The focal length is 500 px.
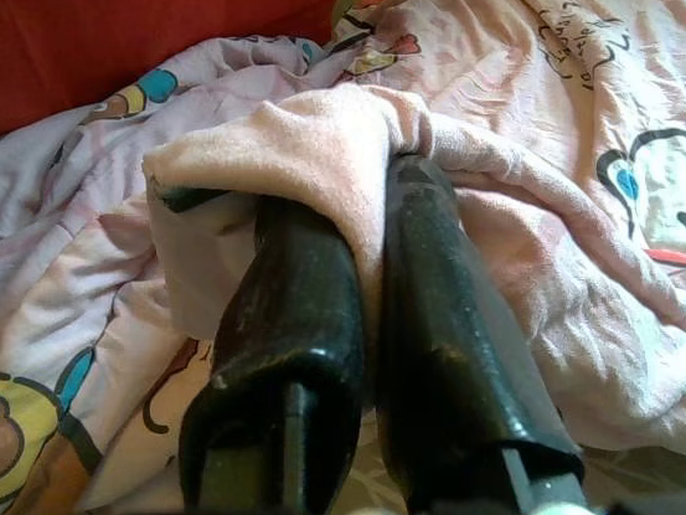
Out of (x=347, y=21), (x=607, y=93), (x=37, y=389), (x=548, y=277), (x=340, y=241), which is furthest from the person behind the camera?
(x=347, y=21)

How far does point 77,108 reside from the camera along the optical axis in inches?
16.55

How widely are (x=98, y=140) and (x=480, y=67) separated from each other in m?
0.36

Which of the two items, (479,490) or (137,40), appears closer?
(479,490)

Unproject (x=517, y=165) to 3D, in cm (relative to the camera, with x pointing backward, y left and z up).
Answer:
(-11.5, -4.0, 2.1)

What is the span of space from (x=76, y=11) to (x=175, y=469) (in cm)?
31.8

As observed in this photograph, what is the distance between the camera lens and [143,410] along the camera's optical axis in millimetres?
281

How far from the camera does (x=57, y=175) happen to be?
0.36 m

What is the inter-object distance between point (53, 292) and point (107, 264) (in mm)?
29

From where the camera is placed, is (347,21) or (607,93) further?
(347,21)

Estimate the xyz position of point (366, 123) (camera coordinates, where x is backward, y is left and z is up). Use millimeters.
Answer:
(-82, -4, 22)

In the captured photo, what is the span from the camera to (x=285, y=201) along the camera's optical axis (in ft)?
0.22

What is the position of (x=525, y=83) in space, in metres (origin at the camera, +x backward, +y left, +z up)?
(-0.483, -0.179, 0.171)

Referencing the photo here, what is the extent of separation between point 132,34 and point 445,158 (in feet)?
1.28

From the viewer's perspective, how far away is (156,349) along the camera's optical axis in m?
0.29

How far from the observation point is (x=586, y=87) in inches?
18.88

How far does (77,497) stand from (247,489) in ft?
0.86

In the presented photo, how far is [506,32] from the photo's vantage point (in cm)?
53.4

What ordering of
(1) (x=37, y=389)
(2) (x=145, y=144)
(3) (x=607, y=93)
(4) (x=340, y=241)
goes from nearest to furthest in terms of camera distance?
(4) (x=340, y=241) → (1) (x=37, y=389) → (2) (x=145, y=144) → (3) (x=607, y=93)

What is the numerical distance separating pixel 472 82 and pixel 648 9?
0.26 metres

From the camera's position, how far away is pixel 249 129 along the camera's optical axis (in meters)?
0.07

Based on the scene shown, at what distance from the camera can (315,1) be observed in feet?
1.92

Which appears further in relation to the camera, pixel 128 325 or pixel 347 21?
pixel 347 21
